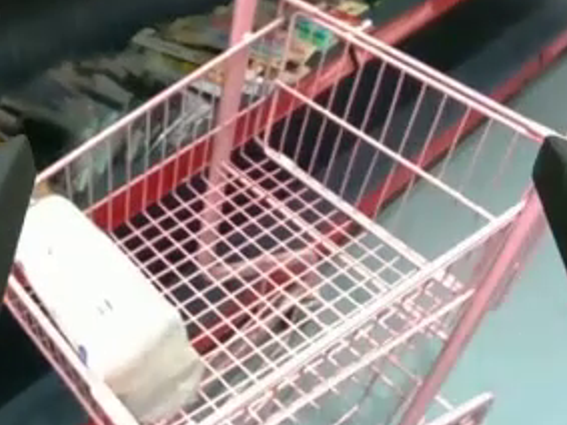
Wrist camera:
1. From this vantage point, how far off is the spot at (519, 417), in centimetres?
The spot at (519, 417) sits about 130.9 cm away.
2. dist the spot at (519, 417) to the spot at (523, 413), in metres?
My estimate is 0.013 m.
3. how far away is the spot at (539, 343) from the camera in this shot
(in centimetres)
Approximately 141.4 cm.
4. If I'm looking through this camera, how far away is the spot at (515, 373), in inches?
Close to 53.8 in.
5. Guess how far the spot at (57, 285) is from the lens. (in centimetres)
Maybe 50.4 cm.
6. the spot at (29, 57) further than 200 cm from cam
No.
